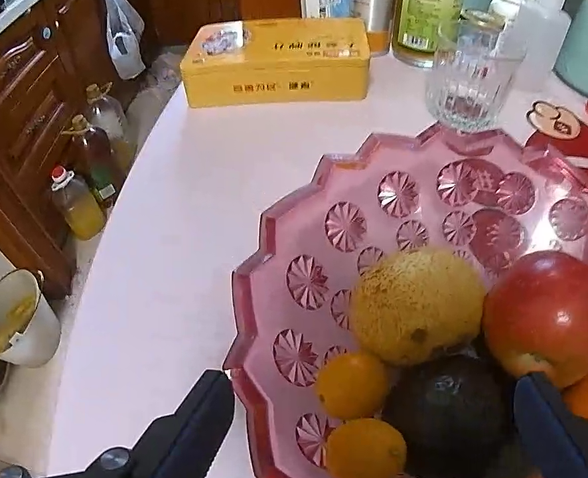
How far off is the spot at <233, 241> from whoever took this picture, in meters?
Approximately 0.292 meters.
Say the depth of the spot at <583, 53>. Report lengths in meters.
Depth: 0.373 meters.
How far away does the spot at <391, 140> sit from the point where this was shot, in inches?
It's about 9.7 inches away.
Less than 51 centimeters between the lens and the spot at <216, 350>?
yep
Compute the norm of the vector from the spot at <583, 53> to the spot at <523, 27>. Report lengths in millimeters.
Best guess: 103 millimeters.
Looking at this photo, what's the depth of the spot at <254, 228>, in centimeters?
Estimated at 29.7 centimeters.
